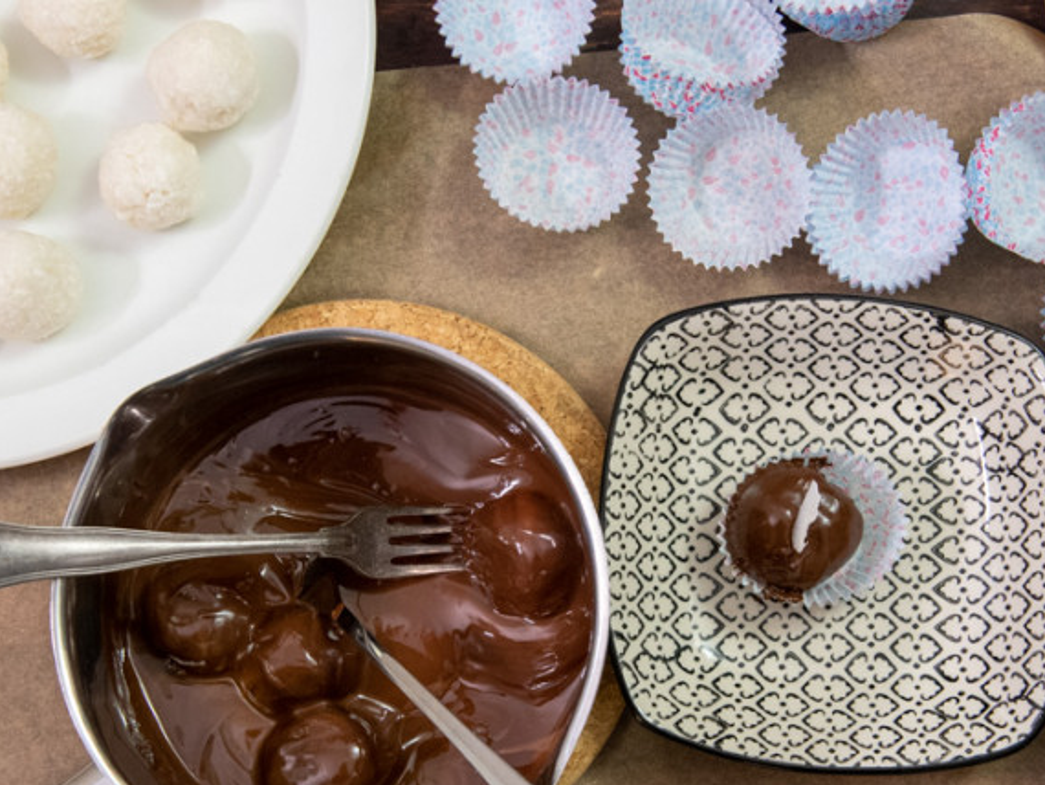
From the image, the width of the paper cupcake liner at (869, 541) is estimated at 6.3 centimeters.
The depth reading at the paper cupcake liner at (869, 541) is 55.7 centimeters.
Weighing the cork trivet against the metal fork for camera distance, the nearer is the metal fork.
